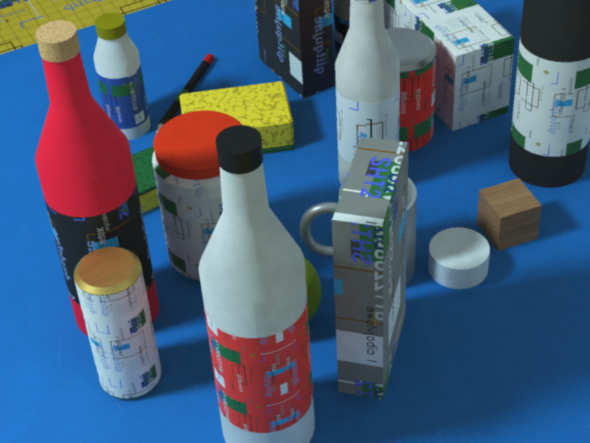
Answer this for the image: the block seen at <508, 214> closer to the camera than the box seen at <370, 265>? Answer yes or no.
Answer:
no
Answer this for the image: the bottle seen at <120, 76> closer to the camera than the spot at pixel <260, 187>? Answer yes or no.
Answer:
no
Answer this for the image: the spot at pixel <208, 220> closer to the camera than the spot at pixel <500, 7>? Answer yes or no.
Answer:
yes
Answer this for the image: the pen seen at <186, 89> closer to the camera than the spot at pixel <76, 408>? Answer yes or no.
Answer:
no
